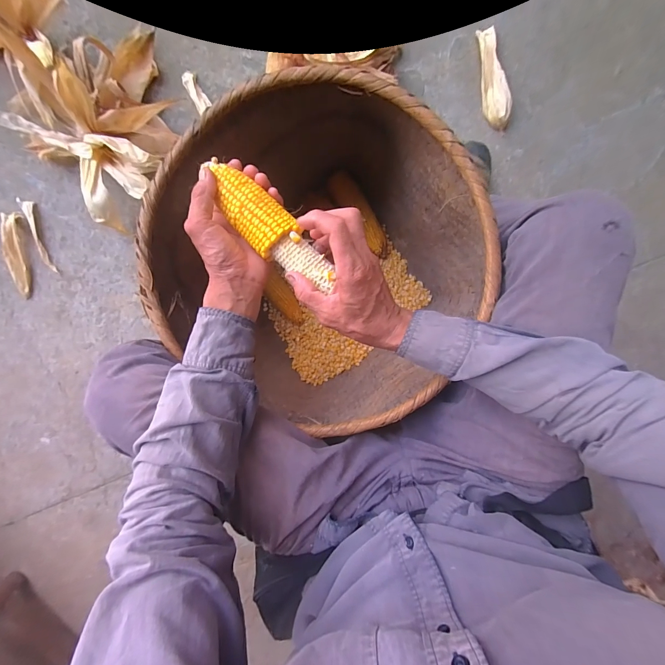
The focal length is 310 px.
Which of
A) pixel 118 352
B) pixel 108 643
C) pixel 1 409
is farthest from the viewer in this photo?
pixel 1 409

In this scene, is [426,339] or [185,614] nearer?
[185,614]

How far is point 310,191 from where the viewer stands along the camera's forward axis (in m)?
0.723

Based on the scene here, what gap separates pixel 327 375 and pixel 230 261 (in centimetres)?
48.8

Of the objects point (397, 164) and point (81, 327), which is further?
point (81, 327)

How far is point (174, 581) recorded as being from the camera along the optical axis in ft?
0.756

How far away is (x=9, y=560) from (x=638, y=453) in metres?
1.473

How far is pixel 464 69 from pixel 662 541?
0.939 metres

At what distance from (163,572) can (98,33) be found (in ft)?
3.830

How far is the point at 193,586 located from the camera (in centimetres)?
23.3

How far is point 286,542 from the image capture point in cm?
38.1

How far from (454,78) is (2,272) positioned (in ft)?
4.099

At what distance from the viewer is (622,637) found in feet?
0.570

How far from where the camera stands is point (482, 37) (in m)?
0.719

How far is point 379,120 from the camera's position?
21.09 inches

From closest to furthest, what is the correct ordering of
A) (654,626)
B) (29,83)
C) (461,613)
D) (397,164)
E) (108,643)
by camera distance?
(654,626) → (108,643) → (461,613) → (397,164) → (29,83)

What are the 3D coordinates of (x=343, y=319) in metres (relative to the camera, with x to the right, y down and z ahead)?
(0.011, -0.014, 0.324)

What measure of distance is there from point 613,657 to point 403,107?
0.508 meters

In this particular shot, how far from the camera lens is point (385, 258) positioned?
755mm

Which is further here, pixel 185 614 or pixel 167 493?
pixel 167 493

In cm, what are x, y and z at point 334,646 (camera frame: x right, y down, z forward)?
(0.1, 22.5, 22.2)

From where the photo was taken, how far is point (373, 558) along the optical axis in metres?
0.312

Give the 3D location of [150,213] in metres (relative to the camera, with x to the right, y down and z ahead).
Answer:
(-0.235, -0.153, 0.398)
